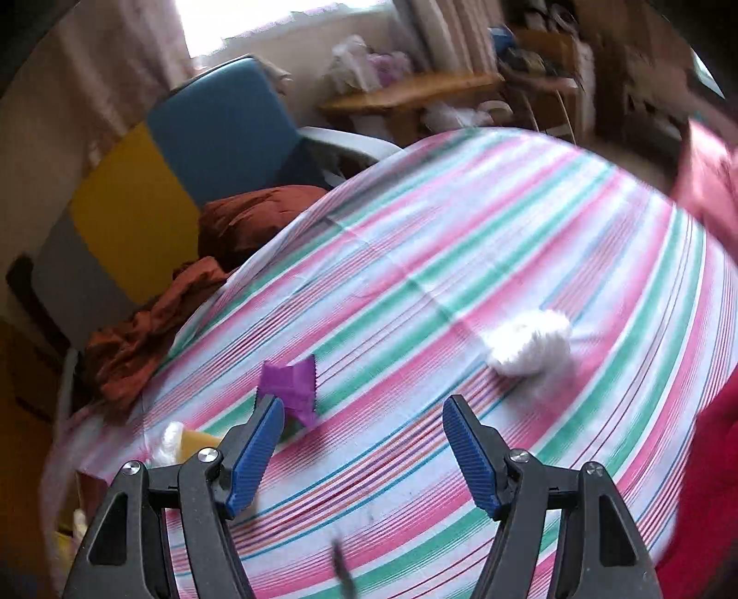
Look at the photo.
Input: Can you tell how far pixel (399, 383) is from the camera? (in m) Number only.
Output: 0.211
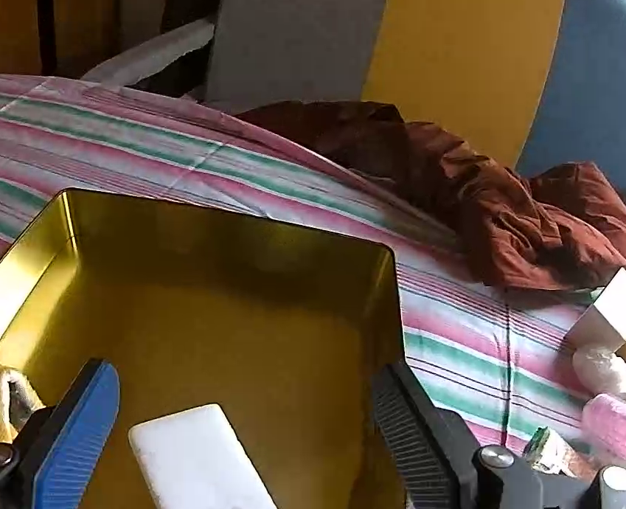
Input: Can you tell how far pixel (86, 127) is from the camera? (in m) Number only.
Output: 0.508
